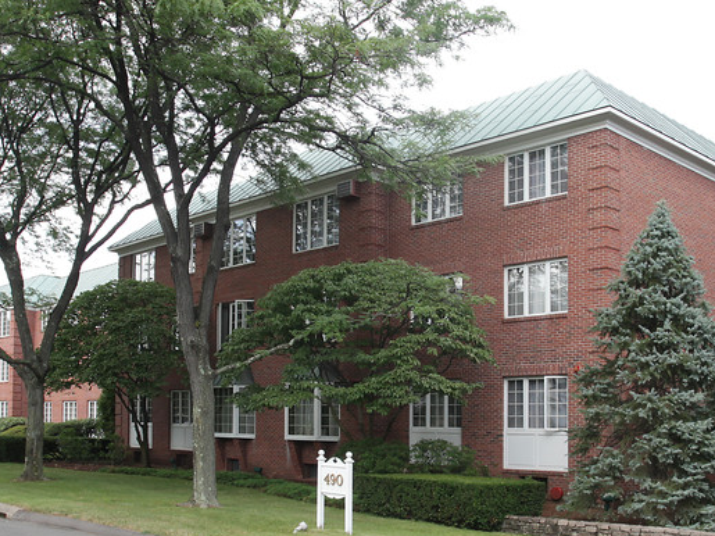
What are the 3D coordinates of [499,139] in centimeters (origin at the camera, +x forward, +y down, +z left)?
(2100, -297, -330)

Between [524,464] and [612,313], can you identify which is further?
[524,464]

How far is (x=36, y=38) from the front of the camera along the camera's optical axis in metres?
17.9

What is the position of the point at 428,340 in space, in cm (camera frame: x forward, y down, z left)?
(1919, 155, -152)

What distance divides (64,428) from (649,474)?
27155mm

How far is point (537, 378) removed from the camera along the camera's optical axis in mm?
19842

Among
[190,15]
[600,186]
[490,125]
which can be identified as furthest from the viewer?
[490,125]

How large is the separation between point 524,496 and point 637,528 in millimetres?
2845

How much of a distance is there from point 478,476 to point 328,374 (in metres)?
4.88

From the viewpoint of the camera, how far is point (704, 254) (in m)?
21.5

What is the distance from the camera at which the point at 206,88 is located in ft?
57.0

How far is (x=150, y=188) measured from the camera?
18705 mm

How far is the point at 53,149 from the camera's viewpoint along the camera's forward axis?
25.9 m

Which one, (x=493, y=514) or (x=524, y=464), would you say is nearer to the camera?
(x=493, y=514)

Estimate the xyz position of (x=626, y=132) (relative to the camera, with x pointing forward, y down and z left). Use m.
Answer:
(19.70, -3.01, -5.97)

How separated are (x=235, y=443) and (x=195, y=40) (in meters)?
15.4

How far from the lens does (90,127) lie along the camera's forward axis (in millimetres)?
24361

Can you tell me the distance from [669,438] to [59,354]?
63.6ft

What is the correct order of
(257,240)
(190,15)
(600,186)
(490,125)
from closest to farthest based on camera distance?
(190,15), (600,186), (490,125), (257,240)

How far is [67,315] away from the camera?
96.4 feet

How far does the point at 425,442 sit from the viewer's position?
65.2 ft

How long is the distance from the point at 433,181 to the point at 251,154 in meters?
4.40

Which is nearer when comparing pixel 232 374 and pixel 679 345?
pixel 679 345
